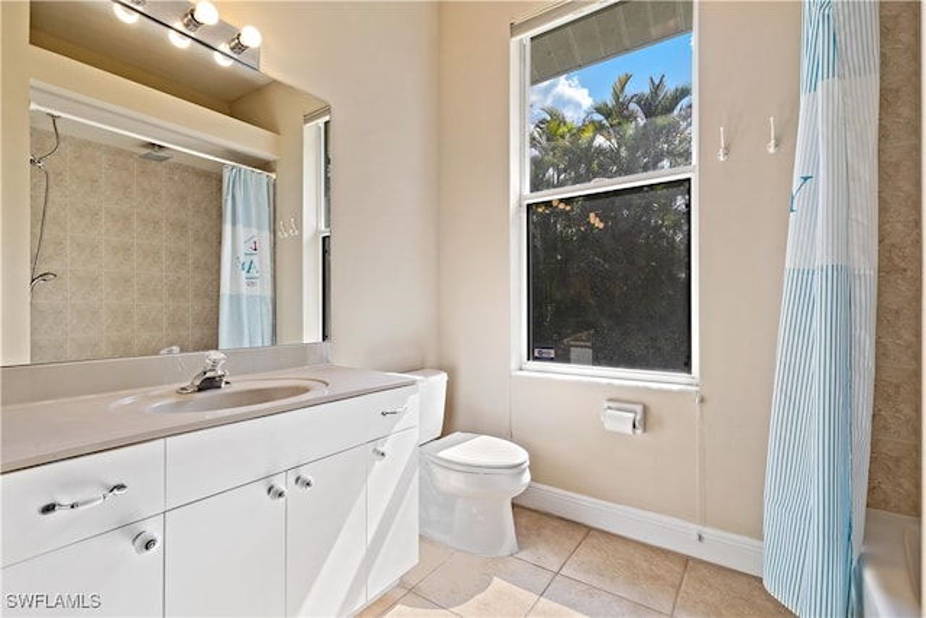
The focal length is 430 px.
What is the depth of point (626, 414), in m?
1.933
